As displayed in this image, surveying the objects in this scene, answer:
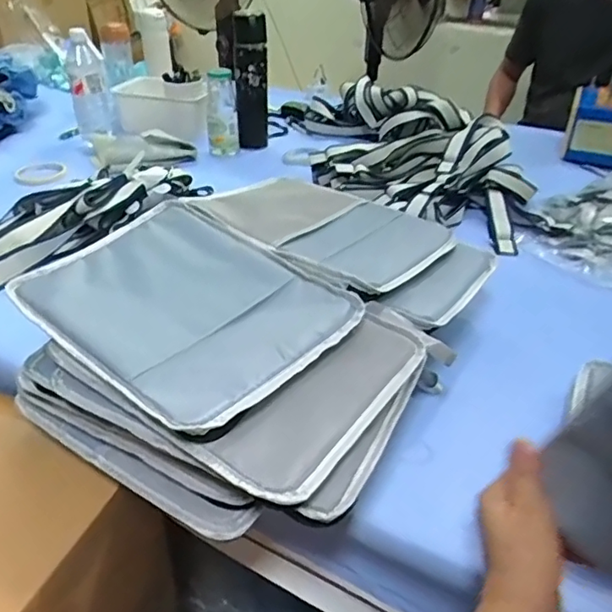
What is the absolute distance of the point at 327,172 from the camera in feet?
3.483

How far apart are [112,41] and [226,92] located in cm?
39.1

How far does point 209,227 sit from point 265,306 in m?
0.154

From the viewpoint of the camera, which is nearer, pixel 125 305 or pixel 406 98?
pixel 125 305

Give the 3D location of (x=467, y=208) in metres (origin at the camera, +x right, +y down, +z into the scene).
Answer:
(0.279, -0.168, 0.976)

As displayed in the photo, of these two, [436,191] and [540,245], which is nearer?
[540,245]

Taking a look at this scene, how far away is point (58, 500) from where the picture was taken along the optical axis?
501 mm

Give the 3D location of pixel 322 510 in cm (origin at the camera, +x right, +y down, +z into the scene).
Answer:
(1.2, 14.9, 41.4)

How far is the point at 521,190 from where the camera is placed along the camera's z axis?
0.988 meters

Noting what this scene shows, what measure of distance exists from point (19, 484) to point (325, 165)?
2.474ft

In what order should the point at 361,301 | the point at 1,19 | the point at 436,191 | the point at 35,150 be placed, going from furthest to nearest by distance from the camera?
the point at 1,19 → the point at 35,150 → the point at 436,191 → the point at 361,301

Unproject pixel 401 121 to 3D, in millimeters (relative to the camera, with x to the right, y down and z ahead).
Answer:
(185, -359, 1101)

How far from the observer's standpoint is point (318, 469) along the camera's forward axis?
422 mm

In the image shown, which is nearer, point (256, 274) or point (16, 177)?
point (256, 274)

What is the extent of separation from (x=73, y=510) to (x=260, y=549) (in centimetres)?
19.6

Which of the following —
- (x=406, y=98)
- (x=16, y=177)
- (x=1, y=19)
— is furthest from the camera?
(x=1, y=19)

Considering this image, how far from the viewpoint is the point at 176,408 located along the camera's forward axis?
430 mm

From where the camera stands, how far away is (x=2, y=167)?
3.636 ft

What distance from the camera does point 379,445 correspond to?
18.66 inches

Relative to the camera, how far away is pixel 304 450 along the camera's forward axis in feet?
1.408

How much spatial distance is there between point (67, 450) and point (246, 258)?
0.839 feet

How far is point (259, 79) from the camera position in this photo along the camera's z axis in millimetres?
1203

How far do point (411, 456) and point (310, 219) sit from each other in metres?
0.343
